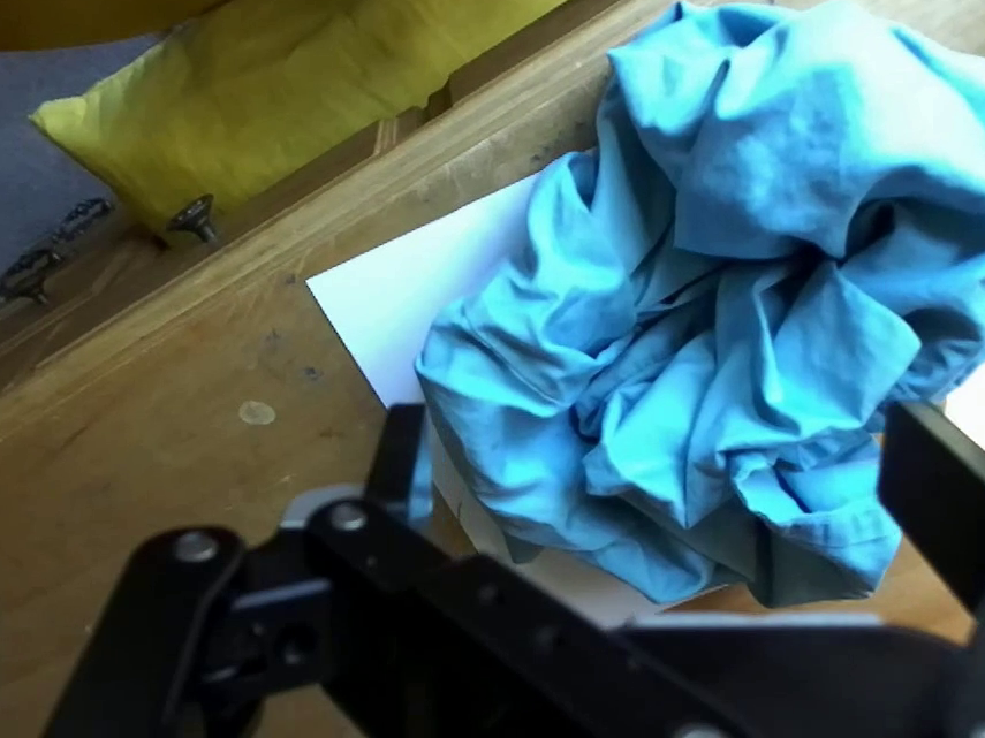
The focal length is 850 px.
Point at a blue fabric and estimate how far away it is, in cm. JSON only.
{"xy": [827, 223], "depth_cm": 28.4}
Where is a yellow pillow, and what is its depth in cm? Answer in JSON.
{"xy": [326, 51], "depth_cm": 62.0}
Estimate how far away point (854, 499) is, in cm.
32.7
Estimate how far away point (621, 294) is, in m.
0.337
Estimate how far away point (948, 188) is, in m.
0.266
